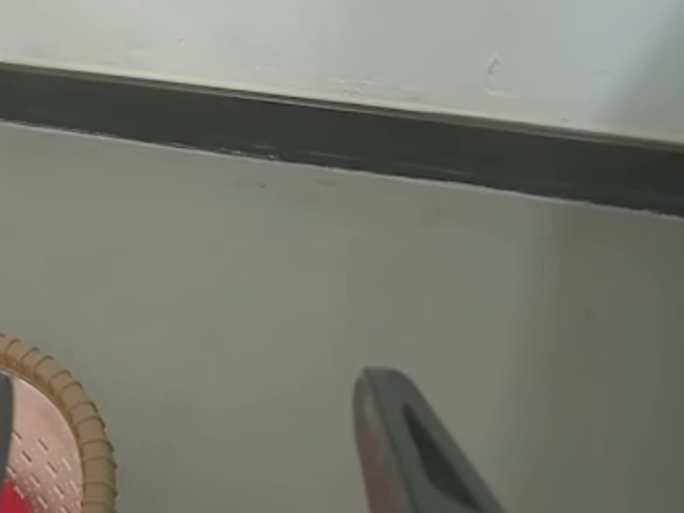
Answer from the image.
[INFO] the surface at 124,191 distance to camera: 21.9 inches
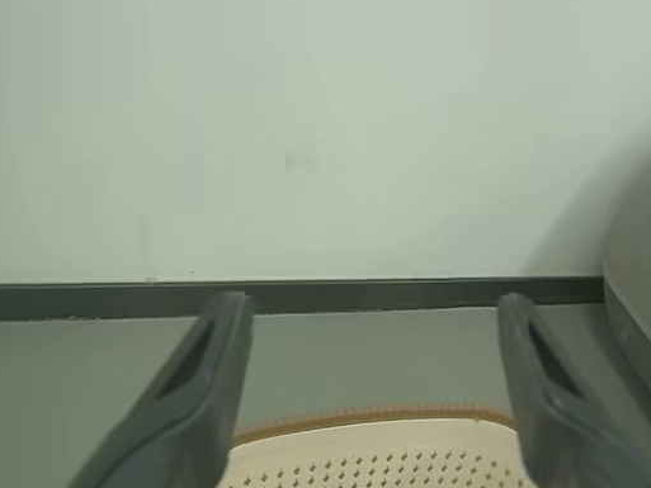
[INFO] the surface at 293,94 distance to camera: 23.5 inches
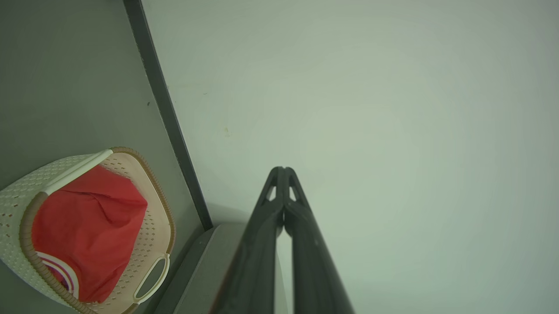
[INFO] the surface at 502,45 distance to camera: 19.4 inches
